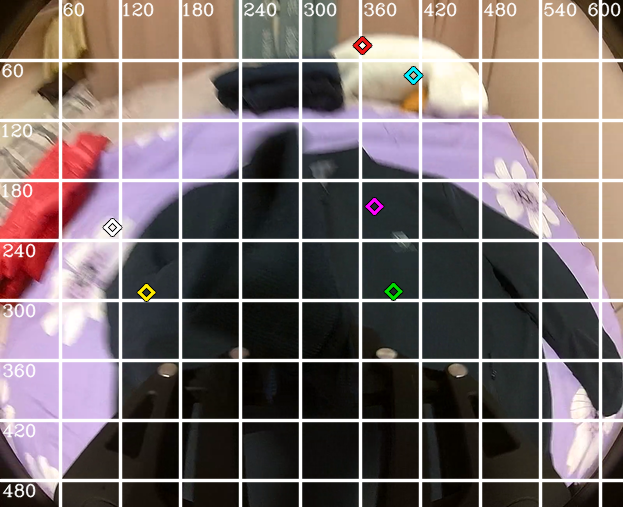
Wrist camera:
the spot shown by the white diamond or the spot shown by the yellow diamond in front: spot shown by the yellow diamond
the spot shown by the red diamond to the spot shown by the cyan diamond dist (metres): 0.161
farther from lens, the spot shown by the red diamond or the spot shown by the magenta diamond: spot shown by the red diamond
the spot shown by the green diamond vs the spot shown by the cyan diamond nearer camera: spot shown by the green diamond
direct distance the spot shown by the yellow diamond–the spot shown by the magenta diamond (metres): 0.330
